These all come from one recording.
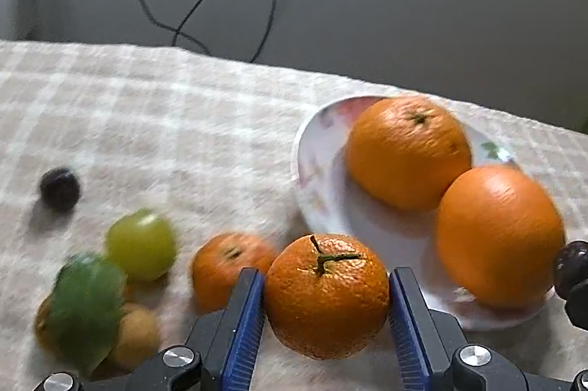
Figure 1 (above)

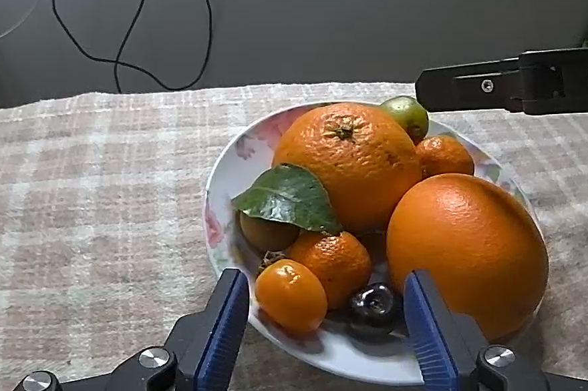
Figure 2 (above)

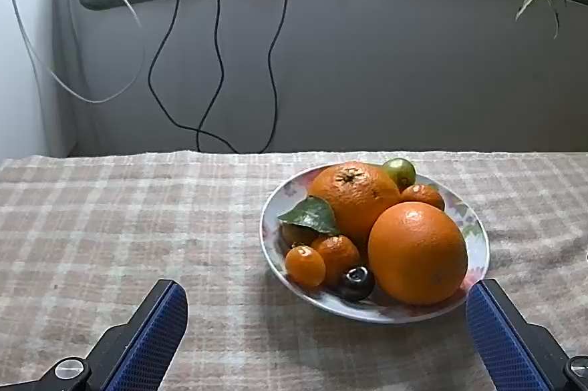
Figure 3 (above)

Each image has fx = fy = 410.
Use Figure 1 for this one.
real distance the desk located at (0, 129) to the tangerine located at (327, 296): 23.6 centimeters
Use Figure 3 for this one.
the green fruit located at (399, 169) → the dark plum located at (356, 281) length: 12.2 centimeters
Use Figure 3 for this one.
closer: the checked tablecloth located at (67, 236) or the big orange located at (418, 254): The big orange
